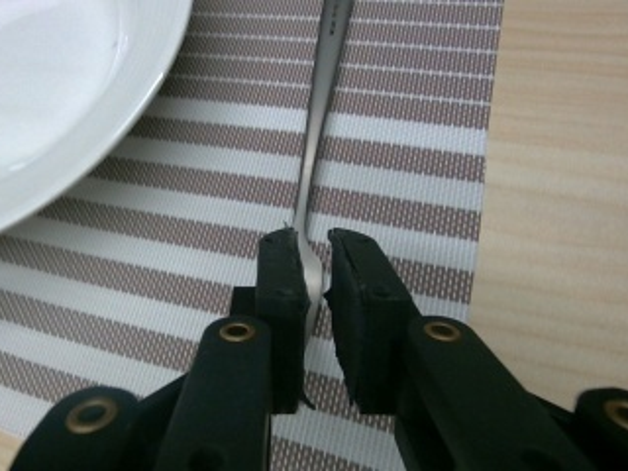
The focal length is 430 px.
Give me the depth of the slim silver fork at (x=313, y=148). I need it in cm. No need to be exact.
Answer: 17 centimetres
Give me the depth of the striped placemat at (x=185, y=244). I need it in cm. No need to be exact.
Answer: 17 centimetres
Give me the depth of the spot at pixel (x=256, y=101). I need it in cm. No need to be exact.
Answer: 19 centimetres
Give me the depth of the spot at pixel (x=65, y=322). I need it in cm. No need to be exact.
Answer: 16 centimetres
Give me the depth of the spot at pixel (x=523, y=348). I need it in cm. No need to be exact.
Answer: 14 centimetres
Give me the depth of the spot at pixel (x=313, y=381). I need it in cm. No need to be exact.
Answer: 14 centimetres
